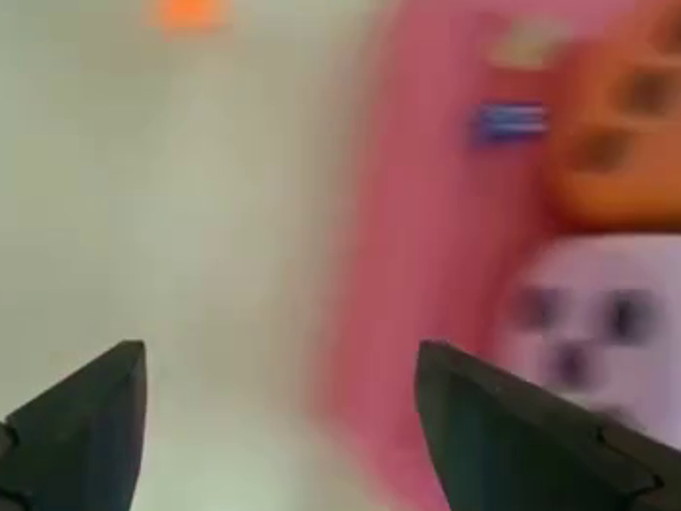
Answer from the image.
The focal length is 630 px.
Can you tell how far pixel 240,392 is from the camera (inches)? 8.1
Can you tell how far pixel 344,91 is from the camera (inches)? 8.9
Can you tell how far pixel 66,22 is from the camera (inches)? 7.4
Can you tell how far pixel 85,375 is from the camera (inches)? 3.3
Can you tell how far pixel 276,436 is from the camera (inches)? 8.3
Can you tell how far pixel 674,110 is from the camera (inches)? 7.9
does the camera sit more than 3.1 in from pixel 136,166 Yep
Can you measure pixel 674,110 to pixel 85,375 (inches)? 7.3
